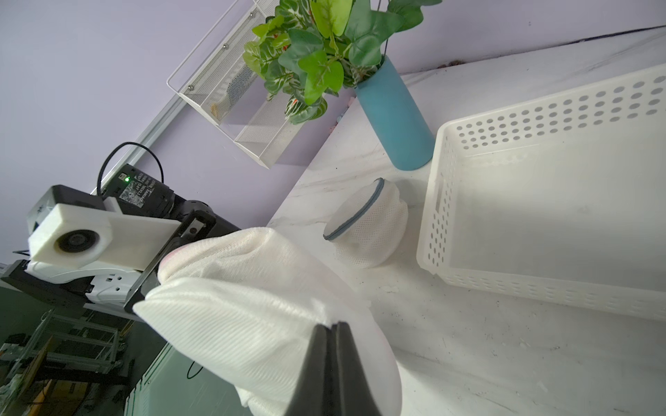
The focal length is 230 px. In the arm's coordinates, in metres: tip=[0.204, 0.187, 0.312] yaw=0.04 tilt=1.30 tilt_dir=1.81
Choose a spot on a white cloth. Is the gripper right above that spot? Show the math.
White cloth: pixel (237, 306)
Going straight down, the gripper lands at: (330, 336)
Gap right in the picture ≈ -0.029 m
Gap up in the picture ≈ 0.009 m
Picture right, in the arm's axes = (cos(yaw), sin(yaw)) = (cos(0.04), sin(0.04)) = (0.999, 0.040)
Picture up, in the arm's axes = (-sin(yaw), cos(yaw)) = (-0.040, 0.999)
Move = gap right * picture right + gap up * picture up = -0.029 * (0.999, 0.040) + 0.009 * (-0.040, 0.999) = (-0.029, 0.008) m
Goal = tip + move = (0.204, 0.187) + (-0.029, 0.008) = (0.175, 0.195) m
Length of the move = sqrt((-0.029)^2 + 0.008^2) = 0.030 m
Lined up (within 0.02 m)? 0.030 >= 0.02, so no
